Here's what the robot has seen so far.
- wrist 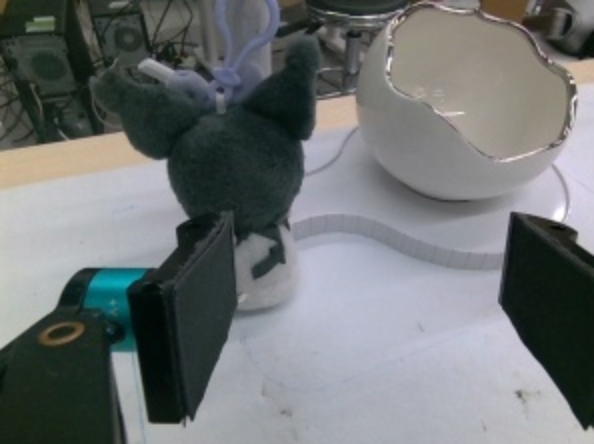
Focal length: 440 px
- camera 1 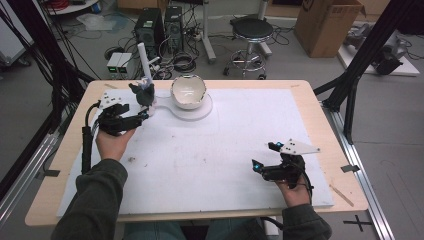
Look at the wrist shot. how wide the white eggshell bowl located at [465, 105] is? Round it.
Around 12 centimetres across.
